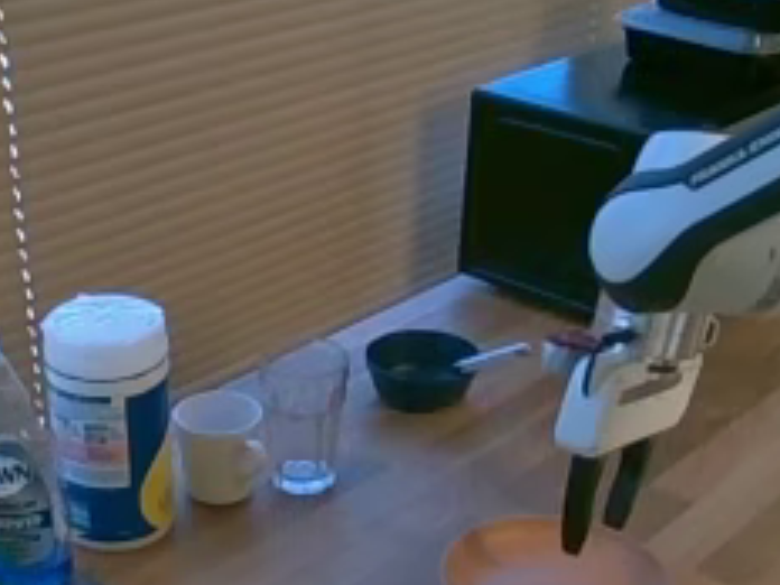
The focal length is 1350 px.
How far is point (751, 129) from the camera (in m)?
0.868
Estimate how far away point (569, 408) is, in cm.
105.6
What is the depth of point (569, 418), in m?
1.057
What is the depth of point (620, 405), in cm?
107.2
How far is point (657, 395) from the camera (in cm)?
112.9
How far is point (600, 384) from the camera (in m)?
1.042
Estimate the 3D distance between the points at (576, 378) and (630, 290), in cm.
11.8
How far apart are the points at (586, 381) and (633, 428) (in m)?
0.095
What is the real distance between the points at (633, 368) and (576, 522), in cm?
13.9
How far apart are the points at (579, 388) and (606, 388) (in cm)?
2.0
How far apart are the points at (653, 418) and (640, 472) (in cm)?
6.0
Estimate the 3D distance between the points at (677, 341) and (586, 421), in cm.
10.3
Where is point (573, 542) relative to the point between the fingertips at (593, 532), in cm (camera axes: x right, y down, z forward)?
-2.8, 0.6, -3.9
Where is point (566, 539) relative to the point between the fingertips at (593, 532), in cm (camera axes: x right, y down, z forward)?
-3.2, 0.4, -3.6
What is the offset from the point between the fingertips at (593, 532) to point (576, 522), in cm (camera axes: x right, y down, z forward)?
-2.7, -1.1, -4.8
